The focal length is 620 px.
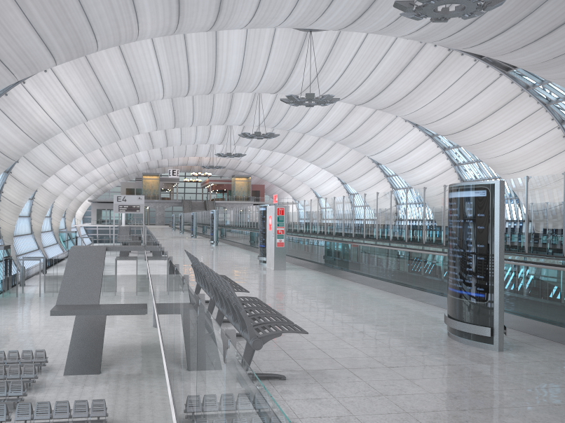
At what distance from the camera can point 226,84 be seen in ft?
157

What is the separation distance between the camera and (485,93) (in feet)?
158

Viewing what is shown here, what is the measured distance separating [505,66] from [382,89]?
354 inches

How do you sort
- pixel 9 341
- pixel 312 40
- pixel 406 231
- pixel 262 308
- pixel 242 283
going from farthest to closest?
pixel 312 40, pixel 9 341, pixel 406 231, pixel 242 283, pixel 262 308

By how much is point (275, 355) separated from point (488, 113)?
154 ft

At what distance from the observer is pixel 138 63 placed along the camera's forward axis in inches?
1666

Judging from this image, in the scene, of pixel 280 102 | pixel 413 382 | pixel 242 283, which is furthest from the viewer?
pixel 280 102

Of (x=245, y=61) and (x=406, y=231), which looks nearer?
(x=406, y=231)

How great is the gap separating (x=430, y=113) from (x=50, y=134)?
30147 mm

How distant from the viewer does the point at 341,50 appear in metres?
44.7

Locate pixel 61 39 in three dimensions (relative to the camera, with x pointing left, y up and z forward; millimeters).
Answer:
(9883, 7691, 27433)

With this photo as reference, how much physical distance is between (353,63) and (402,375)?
42.3 metres

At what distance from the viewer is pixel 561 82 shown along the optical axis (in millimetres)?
38564

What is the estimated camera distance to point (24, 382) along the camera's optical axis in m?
22.2

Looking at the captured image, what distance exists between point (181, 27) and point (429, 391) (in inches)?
1136

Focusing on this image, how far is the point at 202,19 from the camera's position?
3042cm

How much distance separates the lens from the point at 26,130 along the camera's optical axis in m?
43.2

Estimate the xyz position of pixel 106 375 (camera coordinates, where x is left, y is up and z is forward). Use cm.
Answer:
(711, -666, 2483)

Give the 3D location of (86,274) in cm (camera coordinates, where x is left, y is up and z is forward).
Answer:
(868, -278, 2717)

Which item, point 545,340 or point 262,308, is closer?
point 262,308

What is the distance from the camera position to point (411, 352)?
6781mm

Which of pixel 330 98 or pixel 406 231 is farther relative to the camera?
pixel 330 98

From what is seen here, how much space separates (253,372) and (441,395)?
4.04 m
